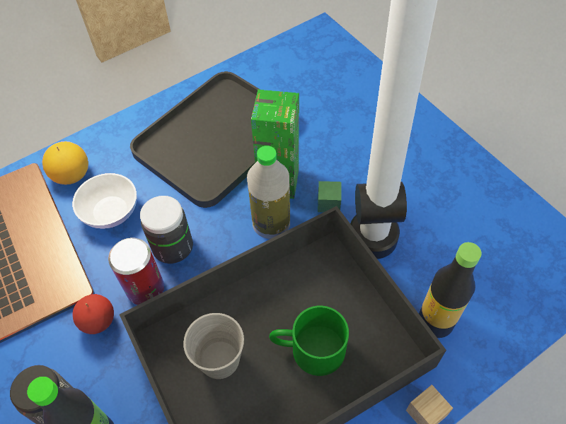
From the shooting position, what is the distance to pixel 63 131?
7.013 feet

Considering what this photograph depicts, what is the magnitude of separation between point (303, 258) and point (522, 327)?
0.380 meters

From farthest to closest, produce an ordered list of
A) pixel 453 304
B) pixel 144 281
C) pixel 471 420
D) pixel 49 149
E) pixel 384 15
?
pixel 384 15 → pixel 471 420 → pixel 49 149 → pixel 144 281 → pixel 453 304

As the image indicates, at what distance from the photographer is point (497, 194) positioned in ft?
3.658

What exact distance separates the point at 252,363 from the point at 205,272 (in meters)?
0.164

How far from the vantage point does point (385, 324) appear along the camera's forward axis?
972 millimetres

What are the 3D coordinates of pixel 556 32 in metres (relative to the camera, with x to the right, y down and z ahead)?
(1.104, -0.727, 2.380)

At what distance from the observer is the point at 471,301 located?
99.5 cm

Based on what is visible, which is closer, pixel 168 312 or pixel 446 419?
pixel 446 419

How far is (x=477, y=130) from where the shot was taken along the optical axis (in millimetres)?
2101

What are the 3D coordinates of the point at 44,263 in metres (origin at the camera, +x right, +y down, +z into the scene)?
(-0.420, 0.090, 1.039)

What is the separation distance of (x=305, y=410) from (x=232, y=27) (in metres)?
1.889

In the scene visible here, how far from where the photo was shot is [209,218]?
3.603ft

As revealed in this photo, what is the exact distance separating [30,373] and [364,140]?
0.738m

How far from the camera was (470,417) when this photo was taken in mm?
1554

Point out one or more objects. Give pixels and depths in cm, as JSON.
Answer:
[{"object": "bowl", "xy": [105, 201], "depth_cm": 112.0}, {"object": "cube", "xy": [329, 195], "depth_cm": 107.1}]

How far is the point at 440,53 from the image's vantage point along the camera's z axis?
232.5 centimetres

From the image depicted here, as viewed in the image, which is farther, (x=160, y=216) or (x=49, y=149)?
(x=49, y=149)
